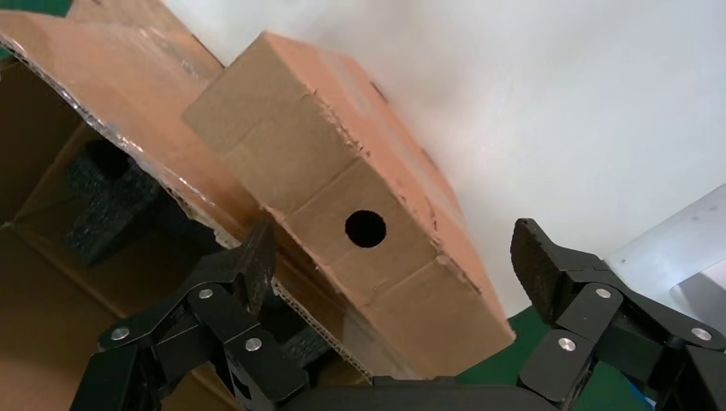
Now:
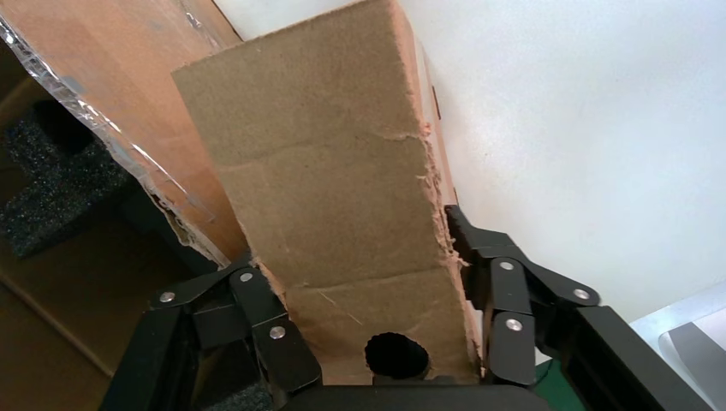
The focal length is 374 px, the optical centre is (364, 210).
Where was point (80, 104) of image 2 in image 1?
[118, 137]
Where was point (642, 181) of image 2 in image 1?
[579, 138]
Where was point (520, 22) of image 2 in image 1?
[443, 23]
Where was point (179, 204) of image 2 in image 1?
[182, 192]
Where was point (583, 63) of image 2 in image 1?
[504, 48]
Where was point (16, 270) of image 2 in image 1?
[87, 274]
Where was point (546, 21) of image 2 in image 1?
[465, 19]
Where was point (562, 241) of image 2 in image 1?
[520, 199]
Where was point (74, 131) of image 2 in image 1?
[114, 161]
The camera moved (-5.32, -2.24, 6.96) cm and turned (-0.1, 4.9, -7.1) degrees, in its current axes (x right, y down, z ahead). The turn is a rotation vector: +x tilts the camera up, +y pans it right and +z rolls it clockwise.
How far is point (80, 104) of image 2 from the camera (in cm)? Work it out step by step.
Match in image 1: (118, 137)
Lens distortion: small
Without the rotation = (118, 137) rotated by (0.1, -4.9, 7.1) degrees = (81, 98)
Parallax in y = 98 − 104 = -6 px, too small to triangulate
Depth by eye ≈ 12.2 cm
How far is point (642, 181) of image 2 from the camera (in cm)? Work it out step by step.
Match in image 1: (579, 138)
Lens distortion: small
Without the rotation = (579, 138) rotated by (0.1, -4.9, 7.1) degrees = (545, 165)
Parallax in x = 545 − 642 = -97 px
Pixels from centre = 545 − 364 = 181 px
Depth = (focal length × move right − pixels from centre × move ahead) ÷ parallax = (374 × (-5.32) − 181 × 6.96) ÷ (-97) = (-1989.68 − 1259.76) ÷ (-97) = -3249.44 ÷ (-97) = 33.5 cm
